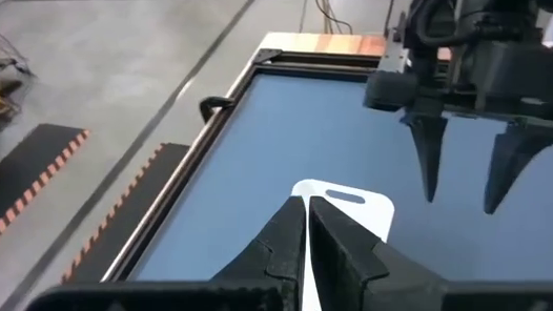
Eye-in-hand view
is there a white cutting board here
Yes or no?
Yes
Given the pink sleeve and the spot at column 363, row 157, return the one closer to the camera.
No pink sleeve visible
Find the distance between the spot at column 22, row 81 and the camera. I need it in cm. A rough figure will do. Say it as you would aloud.
Three hundred twenty-two centimetres
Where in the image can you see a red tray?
Not visible
